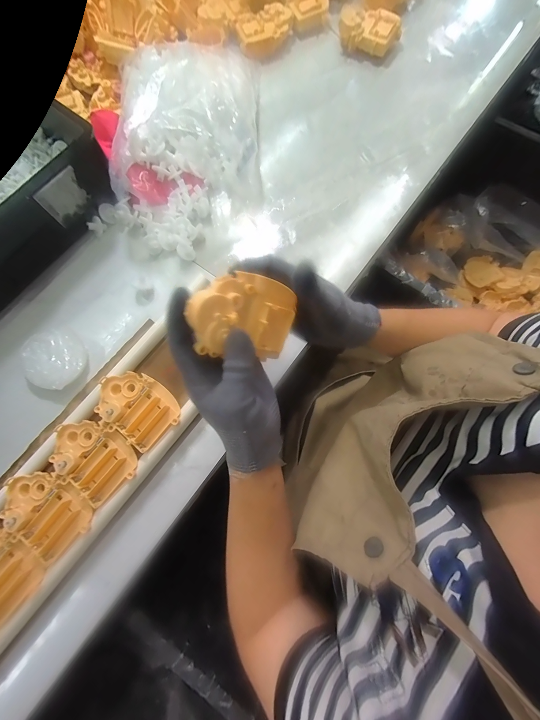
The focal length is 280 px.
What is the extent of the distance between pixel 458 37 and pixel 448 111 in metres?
0.199

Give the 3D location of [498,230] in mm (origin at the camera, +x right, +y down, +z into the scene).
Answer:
(553, -313, 686)

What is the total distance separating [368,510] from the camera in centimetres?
21.4

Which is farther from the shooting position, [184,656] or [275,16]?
[275,16]

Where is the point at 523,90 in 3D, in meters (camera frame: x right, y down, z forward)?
(0.515, -0.548, 0.576)

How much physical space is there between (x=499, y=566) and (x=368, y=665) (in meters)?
0.095

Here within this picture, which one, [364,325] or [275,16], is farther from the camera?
[275,16]

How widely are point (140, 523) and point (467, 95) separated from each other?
0.837 m

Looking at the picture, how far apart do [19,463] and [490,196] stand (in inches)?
40.38

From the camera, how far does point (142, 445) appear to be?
335mm

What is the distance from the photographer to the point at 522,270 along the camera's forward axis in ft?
2.324

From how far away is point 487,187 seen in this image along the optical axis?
64.7 cm

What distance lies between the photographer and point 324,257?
42.0cm

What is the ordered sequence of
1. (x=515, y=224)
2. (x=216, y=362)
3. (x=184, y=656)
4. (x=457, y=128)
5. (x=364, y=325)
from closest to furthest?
(x=216, y=362) → (x=364, y=325) → (x=184, y=656) → (x=457, y=128) → (x=515, y=224)

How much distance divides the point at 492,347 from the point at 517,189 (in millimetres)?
628

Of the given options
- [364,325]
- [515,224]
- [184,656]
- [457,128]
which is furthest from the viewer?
[515,224]

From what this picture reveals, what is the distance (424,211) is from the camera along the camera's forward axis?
70.4 centimetres

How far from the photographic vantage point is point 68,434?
1.130 feet

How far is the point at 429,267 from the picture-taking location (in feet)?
2.170

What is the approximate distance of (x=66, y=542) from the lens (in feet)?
1.038

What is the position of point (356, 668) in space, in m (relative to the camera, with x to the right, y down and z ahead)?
(0.050, 0.180, 0.165)

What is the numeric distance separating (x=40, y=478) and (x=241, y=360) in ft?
0.987
